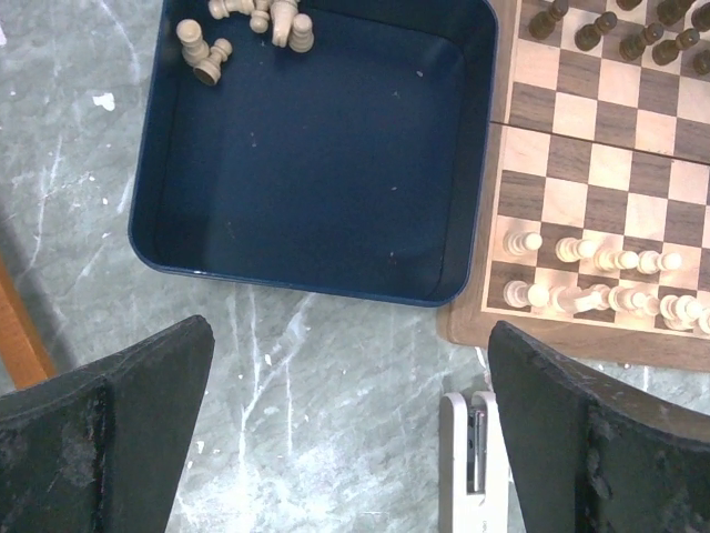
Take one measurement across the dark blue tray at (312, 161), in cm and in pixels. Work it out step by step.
Physical size ≈ 18.9 cm
Edge pixels: (147, 112), (482, 156)
Size in pixels = √((482 − 147)² + (156 − 112)²) = 338 px
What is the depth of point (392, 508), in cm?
31.9
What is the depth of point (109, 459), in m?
0.091
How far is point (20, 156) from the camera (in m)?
0.287
